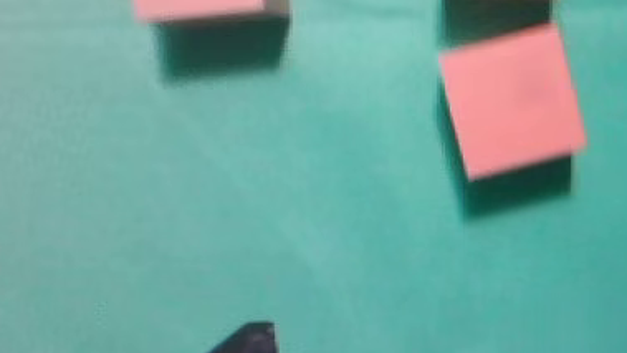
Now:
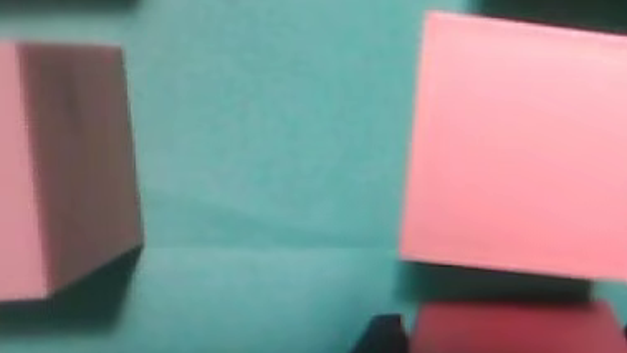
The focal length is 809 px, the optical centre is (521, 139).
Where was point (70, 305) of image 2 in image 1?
[251, 53]
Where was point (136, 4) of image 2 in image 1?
out of view
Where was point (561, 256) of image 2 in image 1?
out of view
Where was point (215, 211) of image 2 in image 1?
out of view
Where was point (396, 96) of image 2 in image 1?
out of view
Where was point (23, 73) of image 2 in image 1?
out of view
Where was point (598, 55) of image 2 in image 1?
out of view
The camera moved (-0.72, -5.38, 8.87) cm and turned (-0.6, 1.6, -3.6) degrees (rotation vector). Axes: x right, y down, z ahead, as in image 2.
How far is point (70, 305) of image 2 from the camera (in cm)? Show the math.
In image 1: (251, 53)
Lens distortion: small
With the camera's turn undone = (251, 53) rotated by (0.6, -1.6, 3.6) degrees = (232, 26)
Parallax in y = 26 - 305 = -279 px
Pixels from centre = 26 - 139 = -113 px
Depth = (focal length * move down - pixels from centre * move ahead) / parallax = (809 * (-5.38) - (-113) * 8.87) / (-279) = (-4352.42 - (-1002.31)) / (-279) = -3350.11 / (-279) = 12.0 cm
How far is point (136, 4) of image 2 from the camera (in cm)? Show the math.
In image 1: out of view, so can't triangulate
Depth: about 11.9 cm
